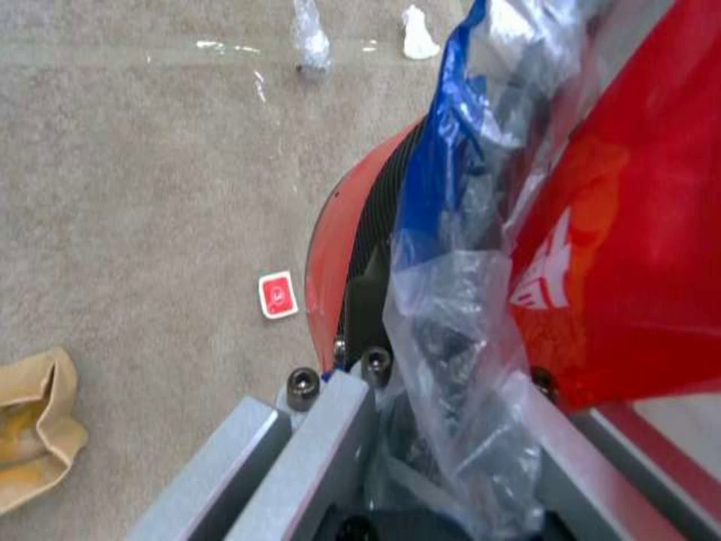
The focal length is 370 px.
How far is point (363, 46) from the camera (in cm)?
75.2
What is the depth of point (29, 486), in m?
0.324
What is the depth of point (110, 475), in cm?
39.8
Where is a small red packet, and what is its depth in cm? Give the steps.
Location: (278, 294)
Endpoints: (259, 299), (294, 292)
Apparent size = sqrt((294 - 259)^2 + (299 - 292)^2) = 36 px
True size: about 4.9 cm
Depth = focal length * true size / apparent size = 370 * 4.9 / 36 = 50.4 cm
